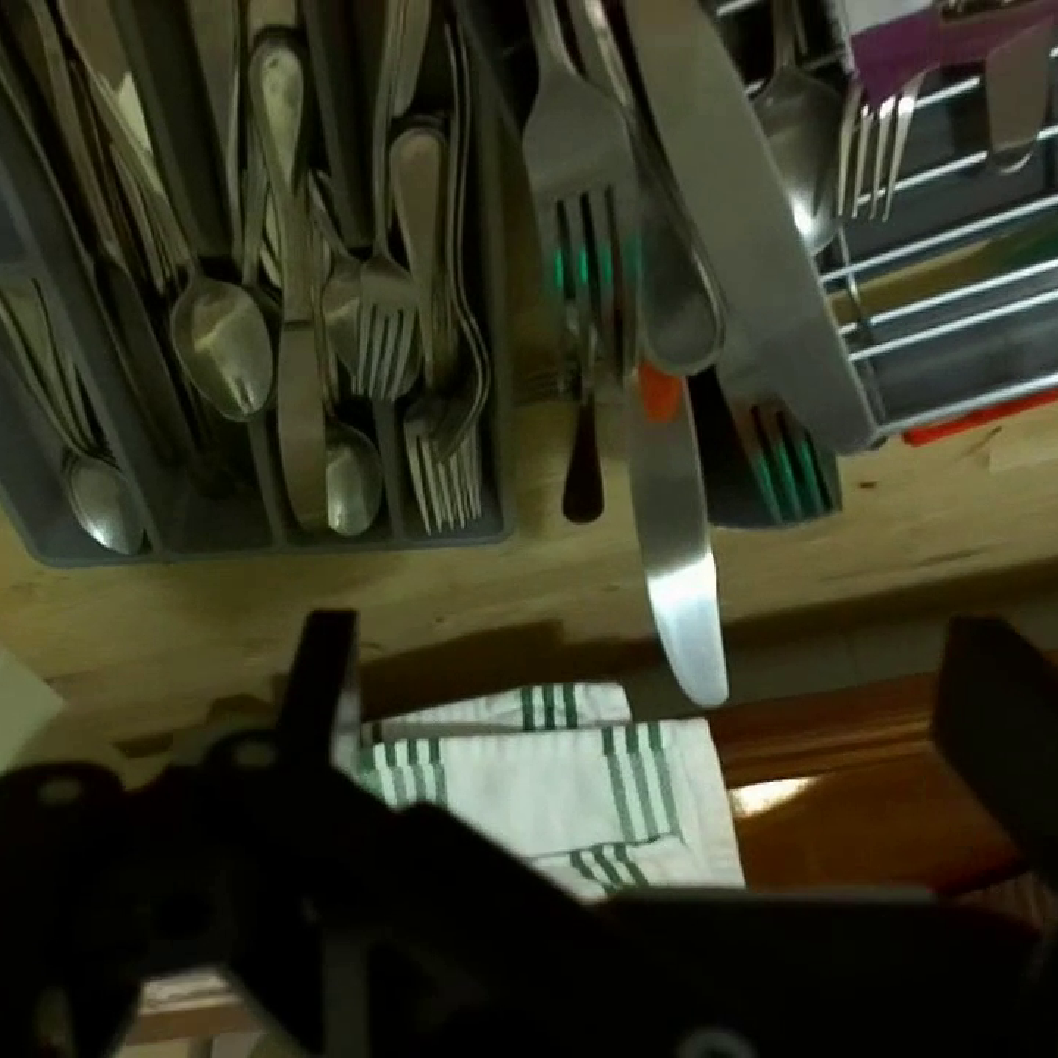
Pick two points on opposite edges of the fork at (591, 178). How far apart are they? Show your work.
Actual size ~ 2.5 cm
Opposite edges: (533, 189), (635, 171)
Size in pixels = sqrt((635 - 533)**2 + (189 - 171)**2) = 104 px
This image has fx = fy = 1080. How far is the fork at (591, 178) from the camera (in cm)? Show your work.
Distance from the camera = focal length * actual size / size in pixels = 1080 * 2.5 / 104 = 26.0 cm
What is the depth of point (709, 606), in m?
0.33
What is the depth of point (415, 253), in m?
0.46
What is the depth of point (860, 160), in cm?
37.1
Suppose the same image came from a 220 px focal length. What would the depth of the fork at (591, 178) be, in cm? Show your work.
Distance from the camera = focal length * actual size / size in pixels = 220 * 2.5 / 104 = 5.3 cm
